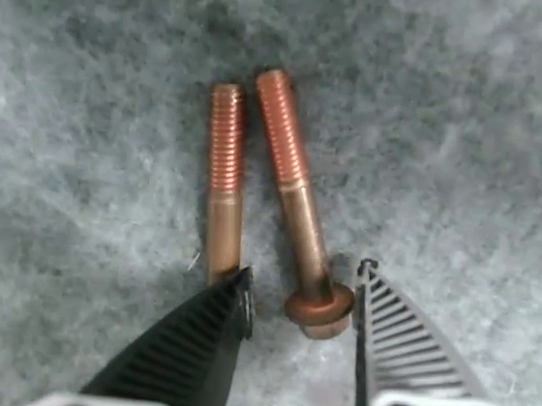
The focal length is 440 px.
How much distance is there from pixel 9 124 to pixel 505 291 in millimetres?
149

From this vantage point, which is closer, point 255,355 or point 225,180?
point 225,180

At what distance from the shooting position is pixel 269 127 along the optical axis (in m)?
0.11

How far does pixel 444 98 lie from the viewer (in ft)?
0.36

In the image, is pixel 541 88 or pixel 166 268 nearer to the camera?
pixel 541 88

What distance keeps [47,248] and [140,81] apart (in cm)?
6.0

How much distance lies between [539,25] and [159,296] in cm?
12.6

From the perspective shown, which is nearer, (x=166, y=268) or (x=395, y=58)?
(x=395, y=58)

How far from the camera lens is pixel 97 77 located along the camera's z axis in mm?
112

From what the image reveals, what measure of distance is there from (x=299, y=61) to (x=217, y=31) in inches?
0.83

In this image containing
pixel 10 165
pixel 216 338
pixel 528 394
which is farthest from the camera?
pixel 528 394

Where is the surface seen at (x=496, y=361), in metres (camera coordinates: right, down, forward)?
(0.072, 0.051, 0.140)

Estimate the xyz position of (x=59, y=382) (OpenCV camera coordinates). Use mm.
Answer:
(-75, 64, 155)

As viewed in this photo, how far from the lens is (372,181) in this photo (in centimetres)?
12.0

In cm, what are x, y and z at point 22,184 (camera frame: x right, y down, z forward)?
(-7.1, -0.5, 12.5)

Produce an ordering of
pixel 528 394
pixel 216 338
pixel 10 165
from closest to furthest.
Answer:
1. pixel 216 338
2. pixel 10 165
3. pixel 528 394

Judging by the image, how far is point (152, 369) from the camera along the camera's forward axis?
8.9cm

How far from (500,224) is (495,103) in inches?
1.35

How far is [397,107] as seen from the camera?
0.11m

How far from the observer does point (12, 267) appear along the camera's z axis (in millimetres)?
137

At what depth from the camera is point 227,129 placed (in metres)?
0.11

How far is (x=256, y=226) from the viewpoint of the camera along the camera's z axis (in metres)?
0.13

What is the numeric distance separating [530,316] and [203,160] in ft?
0.36
